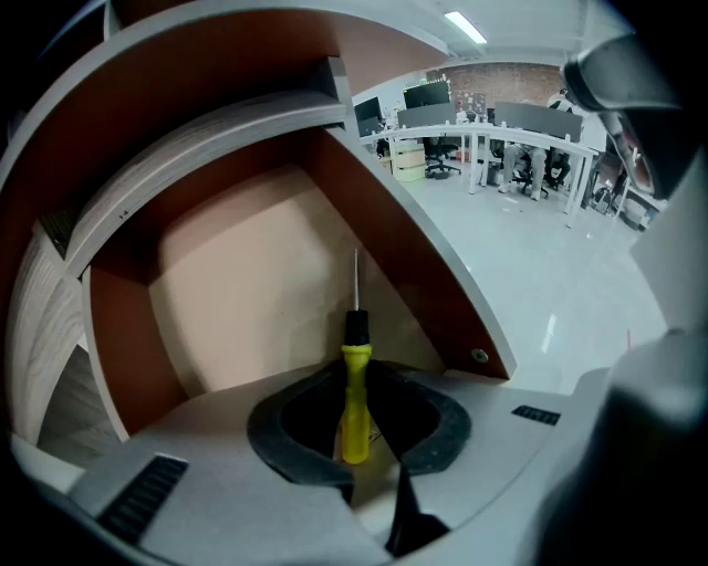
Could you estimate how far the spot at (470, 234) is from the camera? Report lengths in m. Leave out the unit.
1.116
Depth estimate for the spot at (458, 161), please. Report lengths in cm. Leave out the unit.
324.1
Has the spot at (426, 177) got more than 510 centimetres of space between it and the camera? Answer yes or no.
No.
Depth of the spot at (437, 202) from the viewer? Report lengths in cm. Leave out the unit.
162.2
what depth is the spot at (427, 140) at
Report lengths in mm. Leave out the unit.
2093
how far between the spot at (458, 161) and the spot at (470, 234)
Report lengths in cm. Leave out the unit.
380.0
